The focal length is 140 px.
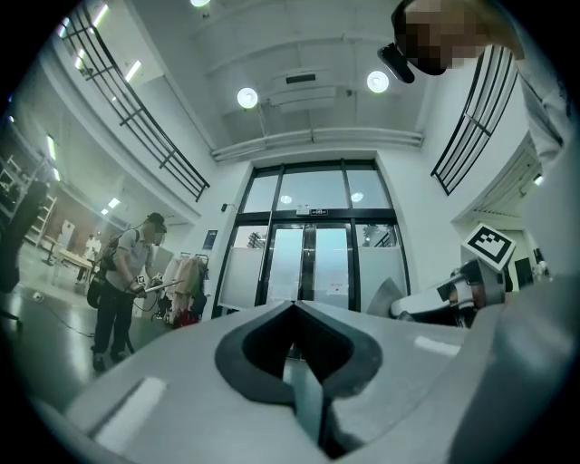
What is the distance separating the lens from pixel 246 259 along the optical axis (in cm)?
259.2

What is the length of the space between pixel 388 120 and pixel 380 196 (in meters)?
2.756

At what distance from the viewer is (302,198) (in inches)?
116.97

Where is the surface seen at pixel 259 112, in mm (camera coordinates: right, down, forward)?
(-782, -3004, 2734)

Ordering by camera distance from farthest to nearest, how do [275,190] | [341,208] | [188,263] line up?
[275,190]
[341,208]
[188,263]

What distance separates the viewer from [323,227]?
99.08 inches

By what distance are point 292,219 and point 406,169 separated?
2830mm

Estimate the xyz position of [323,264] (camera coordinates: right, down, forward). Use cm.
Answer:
(55.4, 53.3, 222.0)

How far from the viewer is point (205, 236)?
104.68 inches

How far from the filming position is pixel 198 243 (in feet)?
8.552

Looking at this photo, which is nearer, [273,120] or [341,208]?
[341,208]

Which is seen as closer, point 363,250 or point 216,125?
point 363,250

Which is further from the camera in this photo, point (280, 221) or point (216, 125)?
point (216, 125)

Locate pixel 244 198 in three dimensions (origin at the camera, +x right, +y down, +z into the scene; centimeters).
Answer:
(-118.6, -87.7, 331.8)

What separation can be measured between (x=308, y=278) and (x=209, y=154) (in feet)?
14.408

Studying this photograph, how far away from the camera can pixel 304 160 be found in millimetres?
3437

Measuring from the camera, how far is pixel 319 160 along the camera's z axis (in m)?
3.382

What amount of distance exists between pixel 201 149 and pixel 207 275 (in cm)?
344.2

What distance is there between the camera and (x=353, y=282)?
197.8 cm

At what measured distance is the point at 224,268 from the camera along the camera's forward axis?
257.1 centimetres

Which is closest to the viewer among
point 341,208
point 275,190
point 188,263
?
point 188,263

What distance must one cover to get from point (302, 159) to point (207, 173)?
274.8 cm

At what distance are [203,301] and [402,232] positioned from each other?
3533mm
